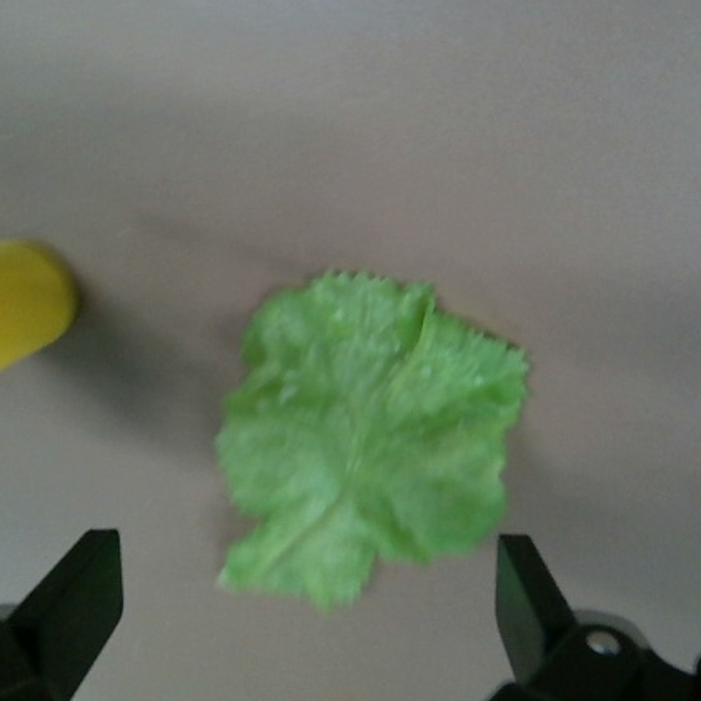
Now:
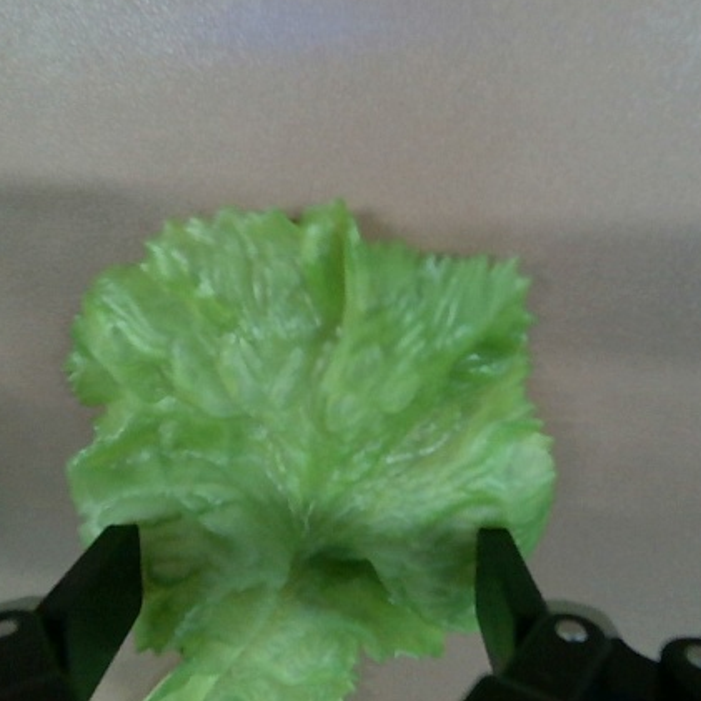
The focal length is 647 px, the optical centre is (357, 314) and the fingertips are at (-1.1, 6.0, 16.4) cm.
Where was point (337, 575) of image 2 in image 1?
[368, 504]
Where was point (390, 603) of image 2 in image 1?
[399, 529]
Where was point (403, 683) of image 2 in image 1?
[399, 582]
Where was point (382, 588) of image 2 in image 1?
[395, 519]
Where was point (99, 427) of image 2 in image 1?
[249, 378]
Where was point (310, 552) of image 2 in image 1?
[354, 485]
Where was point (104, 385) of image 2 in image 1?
[261, 354]
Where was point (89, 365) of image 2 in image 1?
[256, 340]
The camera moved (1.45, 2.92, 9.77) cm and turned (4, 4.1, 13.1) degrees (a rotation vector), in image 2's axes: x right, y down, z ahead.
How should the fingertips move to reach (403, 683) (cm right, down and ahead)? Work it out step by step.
In image 1: (399, 582)
Lens distortion: small
Without the rotation = (399, 582) rotated by (-4, -4.1, -13.1) degrees = (420, 623)
Parallax in y = 623 - 683 = -60 px
Pixels from centre = 623 - 314 = 309 px
Depth = (focal length * move down - pixels from centre * move ahead) / parallax = (647 * 2.92 - 309 * 9.77) / (-60) = (1889.24 - 3018.93) / (-60) = -1129.69 / (-60) = 18.8 cm
Right of the camera: about 1.4 cm
Down from the camera: about 10.9 cm
Offset = (right, down, depth) - fingertips = (1.4, 10.9, 18.8) - (-1.1, 6.0, 16.4) = (2.5, 4.9, 2.4) cm
Is that point where the fingertips would close? no
